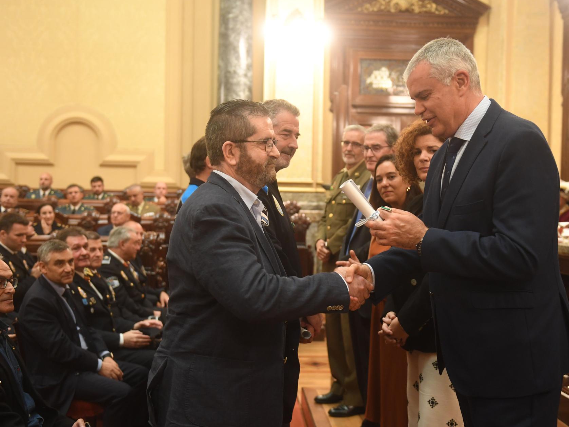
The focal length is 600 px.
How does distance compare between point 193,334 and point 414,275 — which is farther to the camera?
point 414,275

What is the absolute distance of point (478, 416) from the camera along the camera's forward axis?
163 cm

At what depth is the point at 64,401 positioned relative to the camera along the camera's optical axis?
10.1 ft

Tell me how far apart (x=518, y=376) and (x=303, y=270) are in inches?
179

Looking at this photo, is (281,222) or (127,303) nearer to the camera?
(281,222)

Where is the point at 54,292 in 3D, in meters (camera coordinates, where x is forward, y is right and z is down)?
(3.20, -1.22, 0.42)

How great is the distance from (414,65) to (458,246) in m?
0.57

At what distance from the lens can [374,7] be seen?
8.46 m

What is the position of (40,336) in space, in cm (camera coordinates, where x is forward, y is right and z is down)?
(302, -122, 62)

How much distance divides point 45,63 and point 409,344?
9.07m

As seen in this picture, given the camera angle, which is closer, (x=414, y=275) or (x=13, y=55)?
(x=414, y=275)

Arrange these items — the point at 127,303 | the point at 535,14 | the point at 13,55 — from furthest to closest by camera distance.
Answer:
the point at 13,55, the point at 535,14, the point at 127,303

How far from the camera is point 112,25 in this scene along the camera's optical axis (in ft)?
31.6

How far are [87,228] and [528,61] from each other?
19.8ft

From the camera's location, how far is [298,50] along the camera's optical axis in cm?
731

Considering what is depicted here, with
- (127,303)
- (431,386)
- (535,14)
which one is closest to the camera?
(431,386)

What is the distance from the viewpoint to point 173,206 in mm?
7813

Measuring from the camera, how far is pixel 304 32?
7.36 m

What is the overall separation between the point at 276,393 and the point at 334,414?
76.6 inches

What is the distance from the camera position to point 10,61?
380 inches

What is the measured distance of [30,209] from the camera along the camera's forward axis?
853cm

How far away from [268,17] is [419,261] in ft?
19.8

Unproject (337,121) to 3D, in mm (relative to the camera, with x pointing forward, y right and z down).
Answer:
(8467, 756, -1309)
